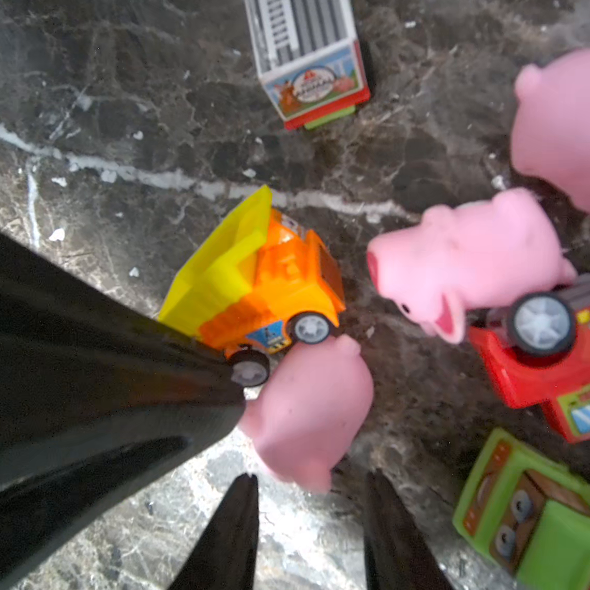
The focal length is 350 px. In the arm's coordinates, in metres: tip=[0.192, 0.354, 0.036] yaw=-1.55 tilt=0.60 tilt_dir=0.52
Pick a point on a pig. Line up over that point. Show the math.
Pig: at (306, 407)
Spot straight below the gripper: (307, 486)
Offset right in the picture ≈ 0.000 m
Offset up in the picture ≈ 0.020 m
Picture right, in the arm's axes = (cos(yaw), sin(yaw)) = (cos(-1.55), sin(-1.55)) = (0.021, -1.000)
Picture up, in the arm's axes = (-sin(yaw), cos(yaw)) = (1.000, 0.021)
Move = offset right × picture right + offset up × picture up = 0.000 × (0.021, -1.000) + 0.020 × (1.000, 0.021) = (0.020, 0.000) m
Target = tip + move = (0.192, 0.354) + (0.020, 0.000) = (0.212, 0.354) m
Distance to move = √(0.020² + 0.000²) = 0.02000 m
Lined up already (within 0.02 m)? 0.02000 ≥ 0.02, so no
